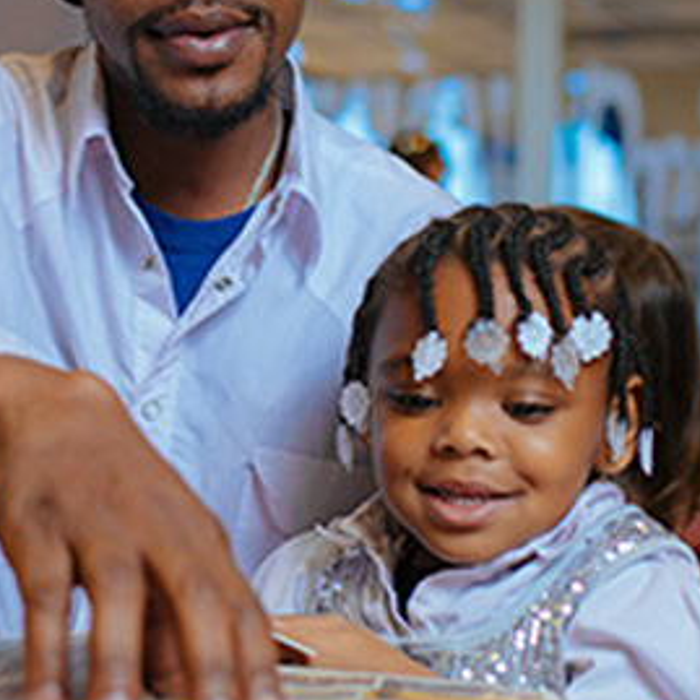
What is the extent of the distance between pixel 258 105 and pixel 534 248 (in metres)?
0.30

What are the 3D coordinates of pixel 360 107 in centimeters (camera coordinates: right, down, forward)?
(5, -116, 883)

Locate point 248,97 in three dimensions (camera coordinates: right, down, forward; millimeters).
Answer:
(-91, -226, 1643)

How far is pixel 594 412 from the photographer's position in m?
1.56

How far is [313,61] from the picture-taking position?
882 cm

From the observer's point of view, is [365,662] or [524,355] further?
[524,355]

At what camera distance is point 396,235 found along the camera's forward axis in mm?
1792

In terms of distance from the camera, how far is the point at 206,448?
1711 mm

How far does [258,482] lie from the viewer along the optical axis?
173 centimetres

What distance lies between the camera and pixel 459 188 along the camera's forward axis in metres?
8.22

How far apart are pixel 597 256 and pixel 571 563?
27cm

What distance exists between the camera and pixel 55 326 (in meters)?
1.71

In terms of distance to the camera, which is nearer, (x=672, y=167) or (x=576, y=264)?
(x=576, y=264)

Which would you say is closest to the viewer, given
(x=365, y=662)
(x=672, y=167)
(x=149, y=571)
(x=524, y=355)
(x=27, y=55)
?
(x=149, y=571)

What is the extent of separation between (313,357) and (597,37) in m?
6.93

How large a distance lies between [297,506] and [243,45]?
43 cm

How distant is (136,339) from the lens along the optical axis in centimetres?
170

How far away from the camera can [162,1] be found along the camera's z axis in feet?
5.18

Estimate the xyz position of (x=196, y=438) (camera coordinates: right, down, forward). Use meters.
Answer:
(-0.14, 0.08, 1.71)

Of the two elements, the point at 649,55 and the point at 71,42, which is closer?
the point at 71,42

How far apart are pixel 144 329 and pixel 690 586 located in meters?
0.54

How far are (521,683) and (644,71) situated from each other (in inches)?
286

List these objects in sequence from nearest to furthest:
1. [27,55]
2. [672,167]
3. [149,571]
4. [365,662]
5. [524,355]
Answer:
[149,571] → [365,662] → [524,355] → [27,55] → [672,167]
